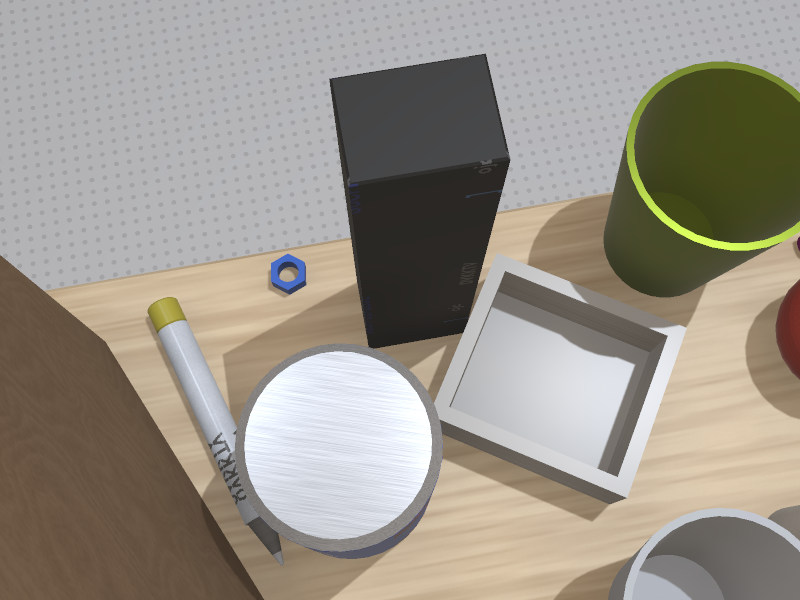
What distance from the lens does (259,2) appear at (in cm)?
121.4

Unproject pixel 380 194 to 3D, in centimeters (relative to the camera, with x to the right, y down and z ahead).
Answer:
(-0.6, -3.1, 28.2)

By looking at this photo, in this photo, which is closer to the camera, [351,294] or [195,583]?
[195,583]

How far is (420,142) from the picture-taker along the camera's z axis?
27.5 cm

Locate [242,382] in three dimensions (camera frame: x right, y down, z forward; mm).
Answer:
(-75, 39, 458)

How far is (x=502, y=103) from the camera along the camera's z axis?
1.18 m

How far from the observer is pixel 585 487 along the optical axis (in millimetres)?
427

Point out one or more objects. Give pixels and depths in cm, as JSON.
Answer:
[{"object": "cup", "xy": [704, 177], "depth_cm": 45.9}, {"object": "marker", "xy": [208, 408], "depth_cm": 43.9}]

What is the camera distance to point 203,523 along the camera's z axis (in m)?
0.40

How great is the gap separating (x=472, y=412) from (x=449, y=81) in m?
0.21

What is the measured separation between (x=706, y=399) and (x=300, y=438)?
0.700 ft

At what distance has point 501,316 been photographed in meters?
0.46

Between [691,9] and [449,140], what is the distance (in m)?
1.05

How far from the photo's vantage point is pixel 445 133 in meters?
0.28

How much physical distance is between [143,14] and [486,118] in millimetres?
1039

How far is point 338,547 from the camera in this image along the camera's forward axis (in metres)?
0.33

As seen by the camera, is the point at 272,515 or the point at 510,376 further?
the point at 510,376

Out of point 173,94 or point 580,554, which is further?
point 173,94
